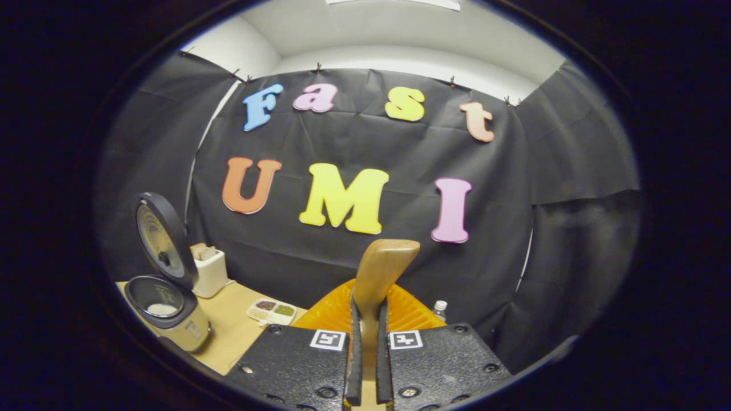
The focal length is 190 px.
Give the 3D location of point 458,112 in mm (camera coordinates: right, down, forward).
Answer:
(488, -566, 725)

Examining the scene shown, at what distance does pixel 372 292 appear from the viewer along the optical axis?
0.09 metres

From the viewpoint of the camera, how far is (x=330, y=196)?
29.15 inches

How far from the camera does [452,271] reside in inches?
26.22

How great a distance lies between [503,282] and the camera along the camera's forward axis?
0.60 m

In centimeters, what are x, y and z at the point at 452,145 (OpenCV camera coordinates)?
(40.5, -33.2, 71.6)

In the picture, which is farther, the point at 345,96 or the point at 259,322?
the point at 345,96

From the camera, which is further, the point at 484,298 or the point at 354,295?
the point at 484,298

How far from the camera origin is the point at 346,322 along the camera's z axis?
7.4cm

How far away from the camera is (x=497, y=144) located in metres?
0.68

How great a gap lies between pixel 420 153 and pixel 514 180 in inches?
19.70

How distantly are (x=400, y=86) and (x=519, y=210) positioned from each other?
0.92 meters

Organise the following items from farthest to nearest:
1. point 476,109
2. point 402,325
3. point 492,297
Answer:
point 476,109 → point 492,297 → point 402,325

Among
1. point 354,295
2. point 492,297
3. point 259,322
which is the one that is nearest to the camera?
point 354,295

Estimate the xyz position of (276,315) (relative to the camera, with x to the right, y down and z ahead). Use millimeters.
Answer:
(-298, 412, 472)

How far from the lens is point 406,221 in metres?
0.71

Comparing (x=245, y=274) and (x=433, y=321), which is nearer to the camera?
(x=433, y=321)

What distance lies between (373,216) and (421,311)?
0.65 meters

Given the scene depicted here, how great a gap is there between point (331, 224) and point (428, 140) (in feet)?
1.96

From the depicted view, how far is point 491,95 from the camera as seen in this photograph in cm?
71.1

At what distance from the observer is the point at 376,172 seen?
2.467 feet

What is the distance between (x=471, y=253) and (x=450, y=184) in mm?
346

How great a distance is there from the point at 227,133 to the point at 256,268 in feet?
2.75
